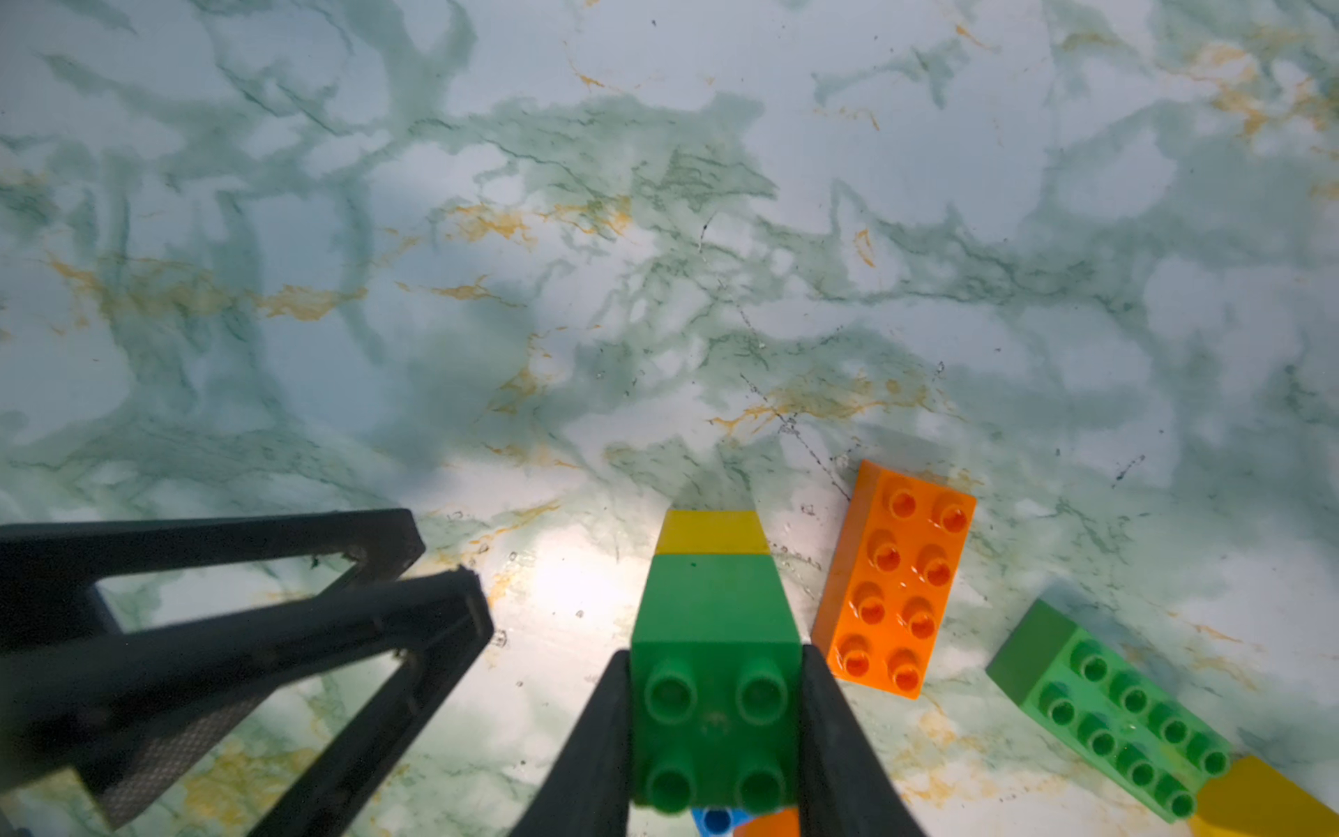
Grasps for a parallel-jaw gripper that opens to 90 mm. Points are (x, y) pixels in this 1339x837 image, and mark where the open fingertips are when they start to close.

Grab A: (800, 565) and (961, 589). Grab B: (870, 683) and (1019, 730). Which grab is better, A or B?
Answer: A

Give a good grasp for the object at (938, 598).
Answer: [[806, 547], [960, 591]]

